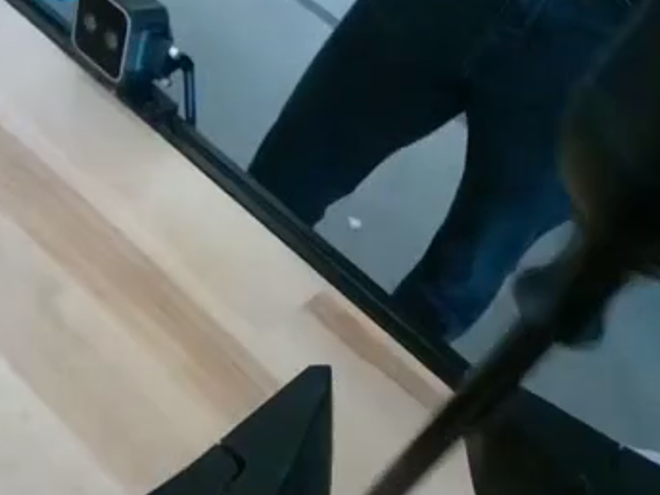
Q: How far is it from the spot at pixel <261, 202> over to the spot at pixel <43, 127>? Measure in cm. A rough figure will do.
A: Approximately 12 centimeters.
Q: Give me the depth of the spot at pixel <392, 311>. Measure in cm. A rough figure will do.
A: Around 32 centimeters.
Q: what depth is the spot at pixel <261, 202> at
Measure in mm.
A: Somewhere near 341 millimeters.
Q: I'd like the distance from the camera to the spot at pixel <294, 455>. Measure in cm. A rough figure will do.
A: About 7 centimeters.
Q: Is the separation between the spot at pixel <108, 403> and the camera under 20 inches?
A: Yes.
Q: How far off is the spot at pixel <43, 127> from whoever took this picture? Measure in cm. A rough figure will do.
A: 33 centimeters from the camera.
